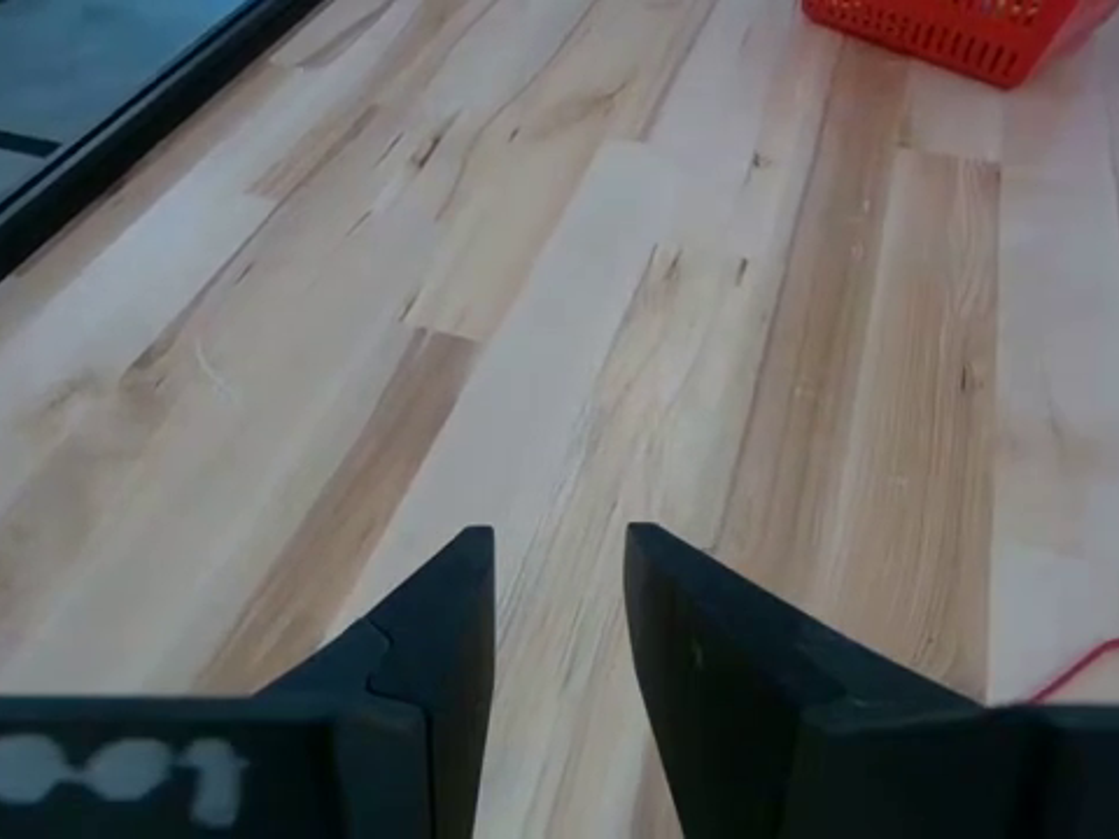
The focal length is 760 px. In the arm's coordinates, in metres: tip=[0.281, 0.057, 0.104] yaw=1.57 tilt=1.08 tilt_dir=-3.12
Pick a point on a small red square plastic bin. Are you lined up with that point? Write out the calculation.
Small red square plastic bin: at (991, 38)
Spot straight below the gripper: (559, 793)
Error right in the image ≈ 0.223 m
Error up in the image ≈ 0.319 m
Image right, in the arm's axes = (cos(yaw), sin(yaw)) = (cos(1.57), sin(1.57)) = (0.001, 1.000)
Image up, in the arm's axes = (-sin(yaw), cos(yaw)) = (-1.000, 0.001)
Move = error right × image right + error up × image up = 0.223 × (0.001, 1.000) + 0.319 × (-1.000, 0.001) = (-0.319, 0.223) m
Goal = tip + move = (0.281, 0.057) + (-0.319, 0.223) = (-0.038, 0.280) m
Length of the move = √((-0.319)² + 0.223²) = 0.389 m
Lined up (within 0.02 m)? 0.389 ≥ 0.02, so no
